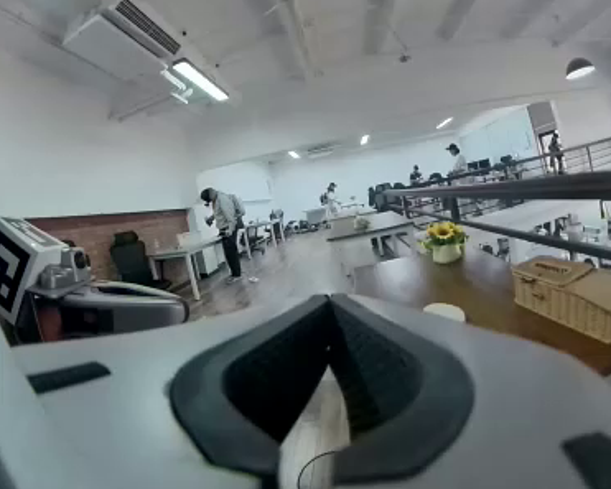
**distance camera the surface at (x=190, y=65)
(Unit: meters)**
2.17 meters.

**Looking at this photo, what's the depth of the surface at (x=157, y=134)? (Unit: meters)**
3.69 meters.

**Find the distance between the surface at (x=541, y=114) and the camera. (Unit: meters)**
3.40 meters.

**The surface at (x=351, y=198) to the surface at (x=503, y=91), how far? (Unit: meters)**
4.01 meters.

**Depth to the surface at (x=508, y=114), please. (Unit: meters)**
3.82 meters.

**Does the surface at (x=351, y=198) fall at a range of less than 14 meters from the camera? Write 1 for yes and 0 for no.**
1

